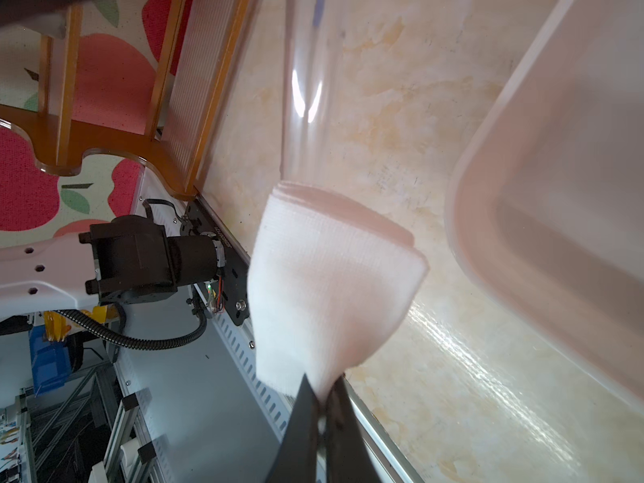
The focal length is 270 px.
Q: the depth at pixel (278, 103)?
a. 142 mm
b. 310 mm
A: b.
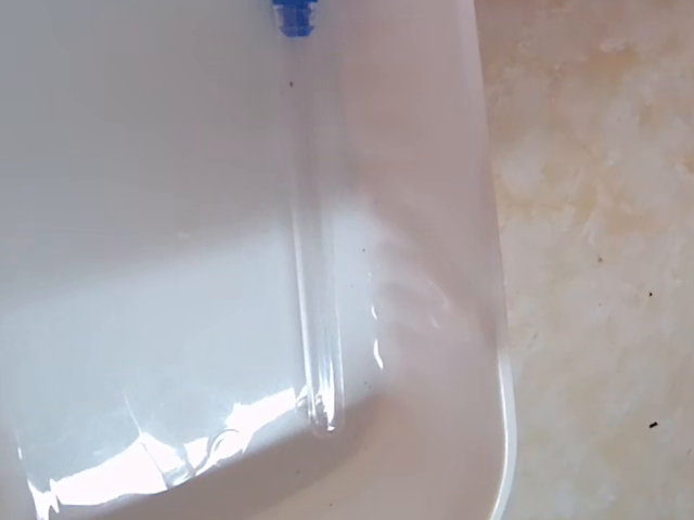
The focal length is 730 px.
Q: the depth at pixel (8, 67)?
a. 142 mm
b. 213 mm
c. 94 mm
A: b.
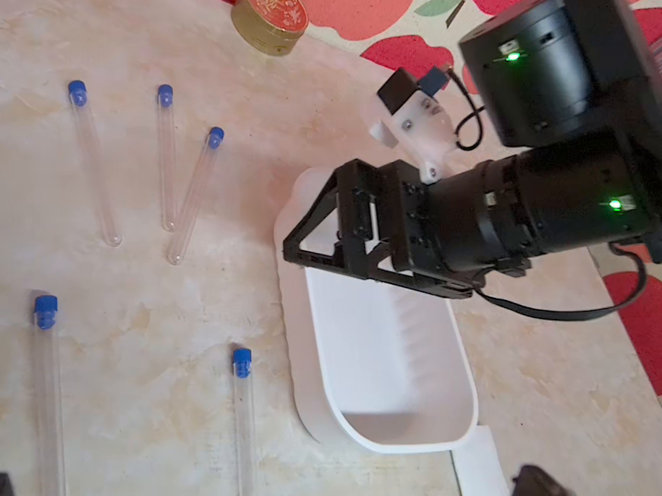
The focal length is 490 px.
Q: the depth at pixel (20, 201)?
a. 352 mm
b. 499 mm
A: a.
